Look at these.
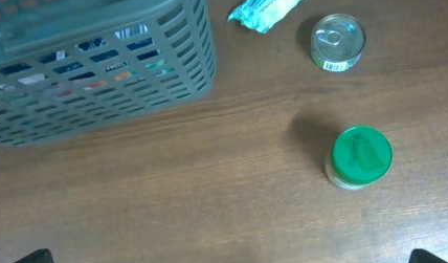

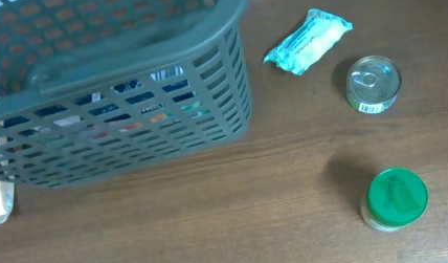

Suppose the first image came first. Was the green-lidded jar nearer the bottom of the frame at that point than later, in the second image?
No

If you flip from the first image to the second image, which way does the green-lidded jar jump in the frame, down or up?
Down

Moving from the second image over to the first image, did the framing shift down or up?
Down

